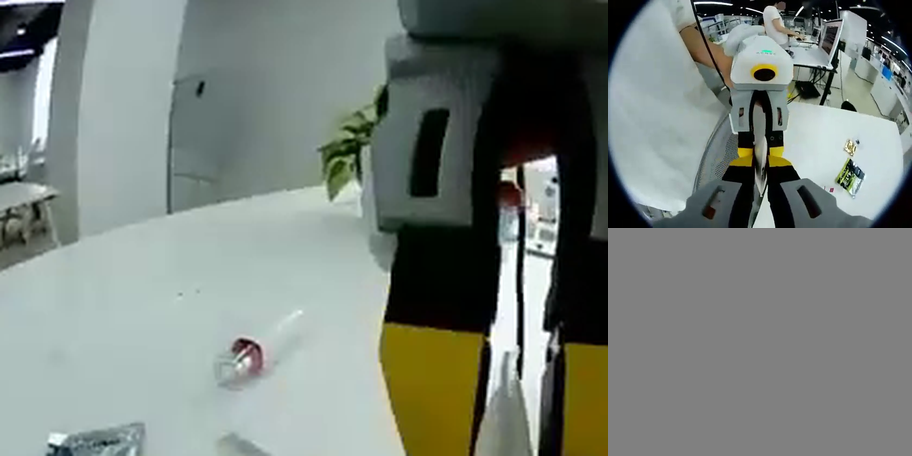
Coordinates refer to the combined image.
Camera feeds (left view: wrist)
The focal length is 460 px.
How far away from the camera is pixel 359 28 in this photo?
282.6 centimetres

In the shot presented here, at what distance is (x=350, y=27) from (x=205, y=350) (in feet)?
8.994

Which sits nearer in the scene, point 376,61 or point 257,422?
point 257,422

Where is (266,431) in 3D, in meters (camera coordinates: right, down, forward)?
(-0.046, 0.190, 0.419)

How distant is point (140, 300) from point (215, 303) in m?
0.141

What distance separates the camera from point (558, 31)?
0.320 ft

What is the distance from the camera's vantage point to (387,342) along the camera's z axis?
8.8cm

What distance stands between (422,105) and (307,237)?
98.8 centimetres

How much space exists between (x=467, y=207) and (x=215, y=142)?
3.737 m

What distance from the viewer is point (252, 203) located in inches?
59.70

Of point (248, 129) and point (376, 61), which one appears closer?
point (376, 61)

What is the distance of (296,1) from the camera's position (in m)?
3.115

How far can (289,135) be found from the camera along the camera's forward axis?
3.238m

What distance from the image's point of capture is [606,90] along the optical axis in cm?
9.4

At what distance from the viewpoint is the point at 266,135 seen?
3370mm

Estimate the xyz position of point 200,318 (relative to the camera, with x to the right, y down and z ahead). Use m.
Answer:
(-0.159, 0.123, 0.673)

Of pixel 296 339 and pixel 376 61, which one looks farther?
pixel 376 61
